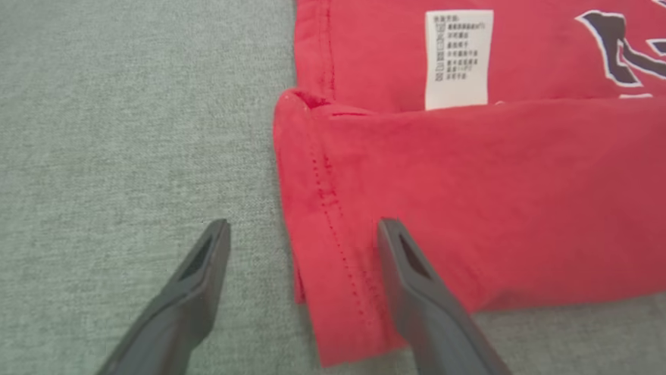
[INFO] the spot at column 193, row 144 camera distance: 14.3 centimetres
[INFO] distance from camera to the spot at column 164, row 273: 11.2 centimetres
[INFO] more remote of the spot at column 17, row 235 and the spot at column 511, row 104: the spot at column 511, row 104
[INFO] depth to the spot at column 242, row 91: 16.4 centimetres
